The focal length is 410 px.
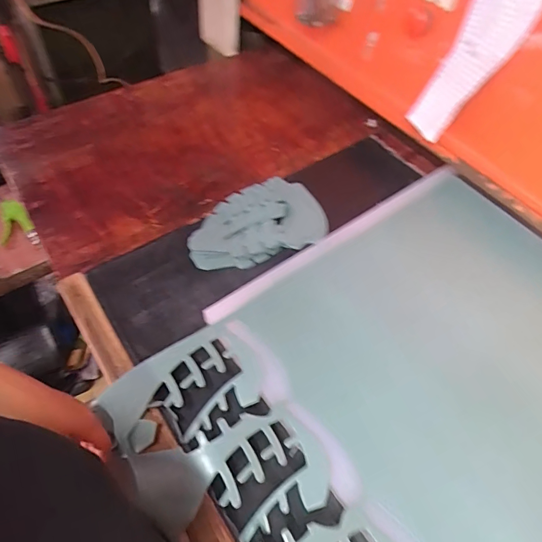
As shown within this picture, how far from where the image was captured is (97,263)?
2.015ft

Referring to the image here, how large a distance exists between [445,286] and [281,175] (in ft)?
1.099

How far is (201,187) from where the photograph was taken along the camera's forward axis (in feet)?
2.307

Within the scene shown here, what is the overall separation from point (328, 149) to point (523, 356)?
486 mm

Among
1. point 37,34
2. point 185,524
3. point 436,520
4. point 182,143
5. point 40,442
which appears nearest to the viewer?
point 40,442

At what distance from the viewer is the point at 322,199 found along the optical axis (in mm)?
780

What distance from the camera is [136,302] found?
55.9cm

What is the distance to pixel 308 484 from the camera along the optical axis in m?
0.426

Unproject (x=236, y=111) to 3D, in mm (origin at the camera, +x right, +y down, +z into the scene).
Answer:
(-73, -337, 855)

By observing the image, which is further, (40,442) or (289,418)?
(289,418)

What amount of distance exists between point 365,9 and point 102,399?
28.60 inches

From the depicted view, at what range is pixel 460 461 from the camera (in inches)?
23.42

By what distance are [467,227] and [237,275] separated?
383 mm

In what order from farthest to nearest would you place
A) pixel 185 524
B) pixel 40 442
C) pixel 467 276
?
pixel 467 276 → pixel 185 524 → pixel 40 442

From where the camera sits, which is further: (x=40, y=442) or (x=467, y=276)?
(x=467, y=276)

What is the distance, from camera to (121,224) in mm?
647

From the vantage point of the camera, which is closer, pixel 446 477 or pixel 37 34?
pixel 446 477

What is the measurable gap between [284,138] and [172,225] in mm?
295

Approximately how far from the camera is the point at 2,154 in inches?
30.74

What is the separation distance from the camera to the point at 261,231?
2.033ft

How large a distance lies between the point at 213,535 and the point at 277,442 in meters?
0.107

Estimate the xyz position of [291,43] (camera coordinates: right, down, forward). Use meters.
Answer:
(0.040, -0.456, 0.813)

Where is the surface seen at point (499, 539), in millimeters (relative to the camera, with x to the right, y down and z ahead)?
(301, 353, 533)
